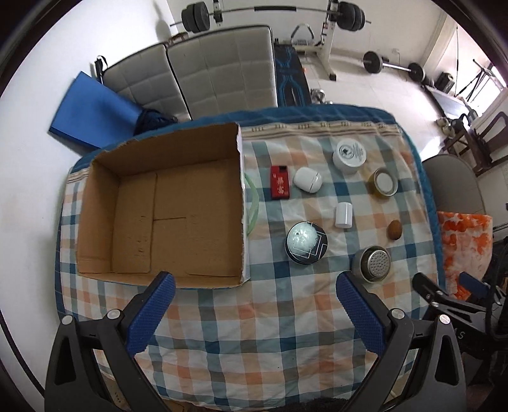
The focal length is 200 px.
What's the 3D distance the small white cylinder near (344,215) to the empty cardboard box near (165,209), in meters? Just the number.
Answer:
0.361
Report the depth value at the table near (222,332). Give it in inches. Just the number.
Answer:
12.3
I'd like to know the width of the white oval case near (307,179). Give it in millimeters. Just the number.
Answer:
58
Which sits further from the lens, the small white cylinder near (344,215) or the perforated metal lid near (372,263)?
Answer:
small white cylinder
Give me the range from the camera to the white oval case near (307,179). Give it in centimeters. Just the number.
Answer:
36.5
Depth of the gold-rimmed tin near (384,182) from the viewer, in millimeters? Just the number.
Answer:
354
